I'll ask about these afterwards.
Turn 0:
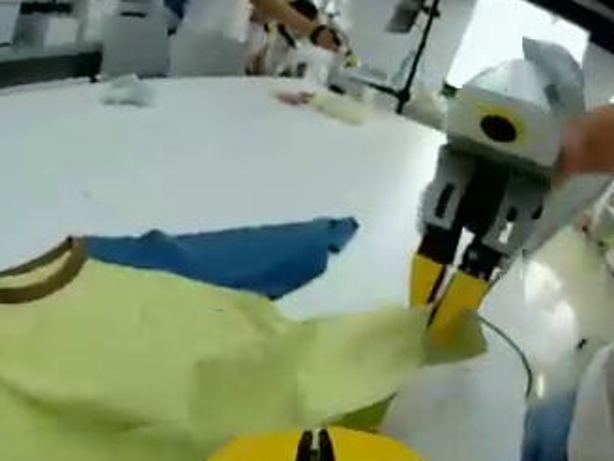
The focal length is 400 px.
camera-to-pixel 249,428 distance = 25.5 cm
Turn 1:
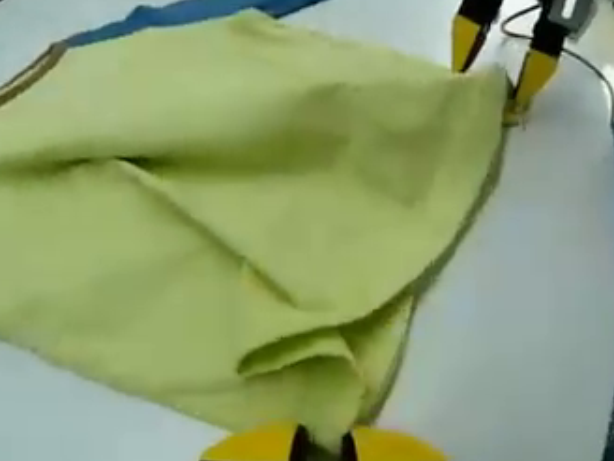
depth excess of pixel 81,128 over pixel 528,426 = 9.2 cm
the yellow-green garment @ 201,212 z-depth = 17.5 cm
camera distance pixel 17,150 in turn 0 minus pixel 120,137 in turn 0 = -14.9 cm
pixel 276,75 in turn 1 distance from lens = 25.4 cm
